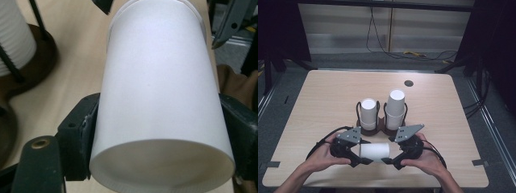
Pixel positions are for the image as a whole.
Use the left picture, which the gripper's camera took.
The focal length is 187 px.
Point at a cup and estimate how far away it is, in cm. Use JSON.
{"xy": [161, 98], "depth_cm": 6.0}
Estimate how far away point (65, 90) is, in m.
0.202
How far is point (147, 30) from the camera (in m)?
0.081
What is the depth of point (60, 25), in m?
0.258
